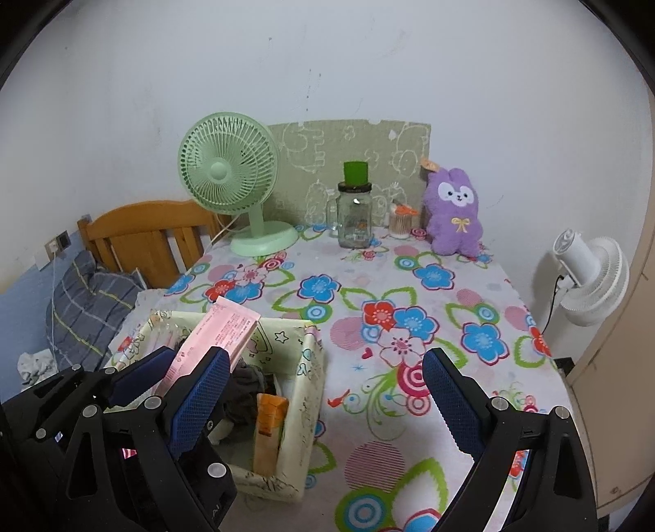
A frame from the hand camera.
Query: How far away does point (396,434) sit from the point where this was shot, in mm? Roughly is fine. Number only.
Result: 219
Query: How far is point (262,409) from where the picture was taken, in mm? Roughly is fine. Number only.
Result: 174
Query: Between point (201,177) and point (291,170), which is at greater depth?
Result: point (291,170)
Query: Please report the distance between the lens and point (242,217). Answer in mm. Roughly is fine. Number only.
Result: 712
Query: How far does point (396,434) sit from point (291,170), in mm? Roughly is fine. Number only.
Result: 620
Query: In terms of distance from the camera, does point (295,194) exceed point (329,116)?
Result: yes
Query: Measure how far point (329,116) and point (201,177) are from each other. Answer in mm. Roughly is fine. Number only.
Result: 337
